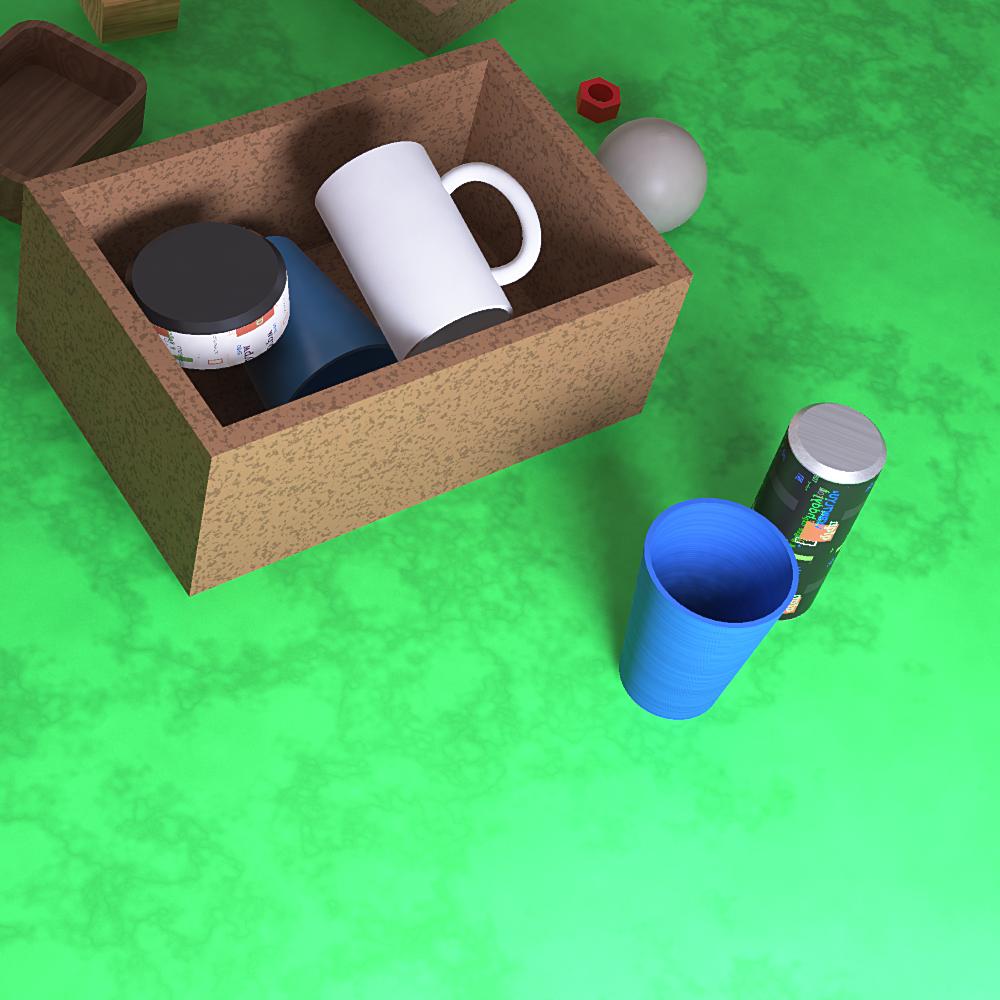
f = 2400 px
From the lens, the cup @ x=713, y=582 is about 4 feet away.
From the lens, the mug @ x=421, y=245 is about 4 feet away.
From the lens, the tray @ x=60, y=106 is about 5 feet away.
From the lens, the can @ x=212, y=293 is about 4 feet away.
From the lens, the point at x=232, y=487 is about 4 feet away.
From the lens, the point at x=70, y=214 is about 4 feet away.
